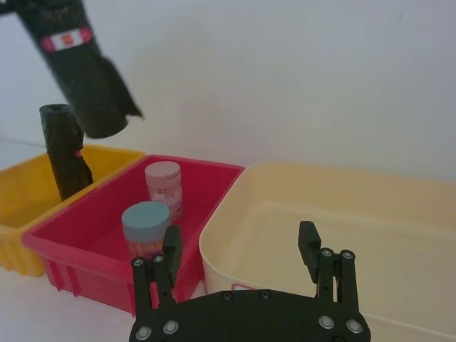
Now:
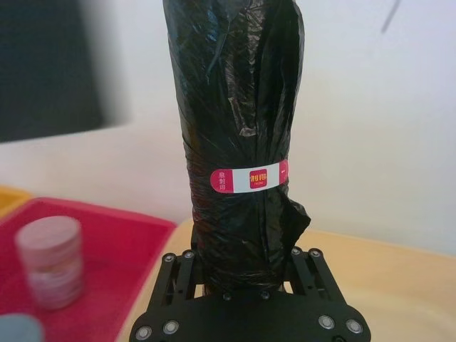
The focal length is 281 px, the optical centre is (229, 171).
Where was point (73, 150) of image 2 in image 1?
[168, 125]
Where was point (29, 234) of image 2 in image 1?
[150, 168]
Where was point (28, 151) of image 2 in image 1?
[137, 128]
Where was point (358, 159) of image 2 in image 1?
[398, 110]
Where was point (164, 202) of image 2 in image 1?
[236, 161]
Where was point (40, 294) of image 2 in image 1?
hidden
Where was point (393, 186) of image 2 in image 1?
[436, 131]
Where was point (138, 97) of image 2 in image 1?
[213, 78]
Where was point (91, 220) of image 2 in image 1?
[185, 168]
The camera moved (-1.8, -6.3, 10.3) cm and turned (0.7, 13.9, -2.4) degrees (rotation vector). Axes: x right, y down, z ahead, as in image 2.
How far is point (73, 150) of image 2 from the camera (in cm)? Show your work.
In image 1: (168, 125)
Lens distortion: small
With the camera's turn undone = (168, 125) rotated by (-0.7, -13.9, 2.4) degrees = (93, 120)
Disparity in y = 120 - 150 = -30 px
Pixels from centre = 120 - 171 = -51 px
Depth = (focal length * move down - pixels from centre * move ahead) / disparity = (281 * (-6.3) - (-51) * 10.3) / (-30) = (-1770.3 - (-525.3)) / (-30) = -1245 / (-30) = 41.5 cm
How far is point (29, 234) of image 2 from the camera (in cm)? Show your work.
In image 1: (150, 168)
Lens distortion: small
With the camera's turn undone = (150, 168) rotated by (-0.7, -13.9, 2.4) degrees = (70, 166)
Disparity in y = 166 - 234 = -68 px
Pixels from centre = 166 - 171 = -5 px
Depth = (focal length * move down - pixels from centre * move ahead) / disparity = (281 * (-6.3) - (-5) * 10.3) / (-68) = (-1770.3 - (-51.5)) / (-68) = -1718.8 / (-68) = 25.3 cm
